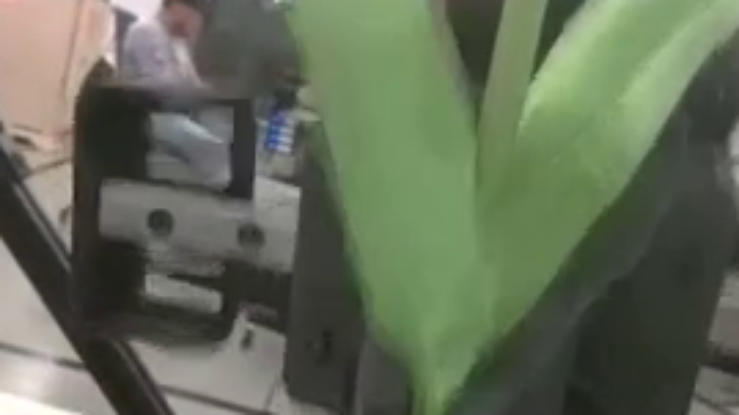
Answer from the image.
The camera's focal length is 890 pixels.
The camera is separated from point <215, 108> by 7.5 inches.
Going straight from point <630, 218> to point <465, 328> covers 2.0 inches.
From point <405, 122> to point <597, 399> it is 3.2 inches.
In terms of distance to the camera, between point <630, 218> and point <405, 122> the larger belongs to point <630, 218>.
Straight-line distance, point <421, 223> to point <405, 155>: 0.3 inches.
